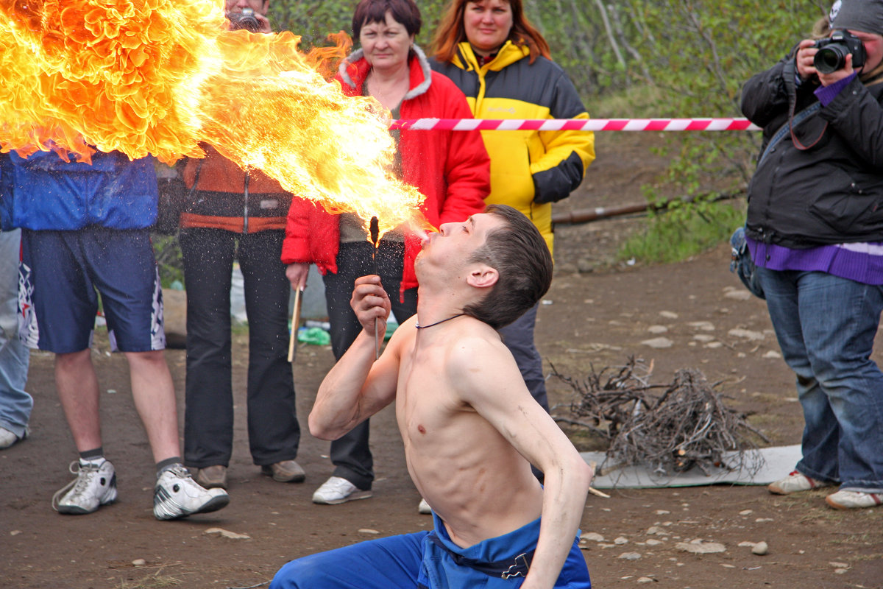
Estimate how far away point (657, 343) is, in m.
15.602
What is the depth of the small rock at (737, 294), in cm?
1787.5
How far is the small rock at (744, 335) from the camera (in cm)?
1564.1
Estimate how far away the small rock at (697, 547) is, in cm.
804.7
